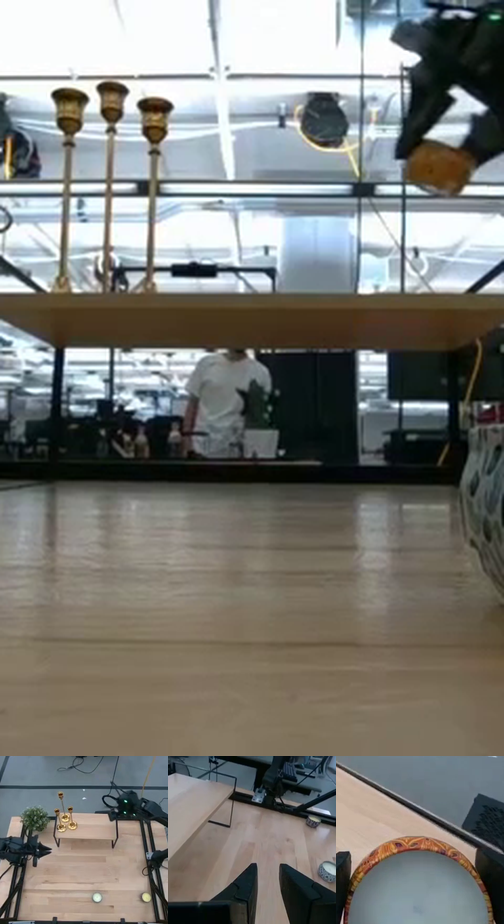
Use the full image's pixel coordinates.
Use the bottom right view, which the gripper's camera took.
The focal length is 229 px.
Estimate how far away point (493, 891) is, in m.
0.09
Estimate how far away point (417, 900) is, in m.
0.09
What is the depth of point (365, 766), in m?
1.57
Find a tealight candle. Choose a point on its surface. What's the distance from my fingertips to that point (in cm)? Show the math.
Where the fingertips would meet: pixel (413, 857), depth ~ 10.9 cm
Tealight candle: pixel (415, 896), depth ~ 9.3 cm
Ahead = object depth - fingertip depth = 9.3 - 10.9 = -1.6 cm
Right of the fingertips ~ -0.1 cm
Down from the fingertips ~ 1.3 cm
Total distance = sqrt(ahead**2 + right**2 + down**2) = sqrt((-1.6)**2 + (-0.1)**2 + 1.3**2) = 2.1 cm
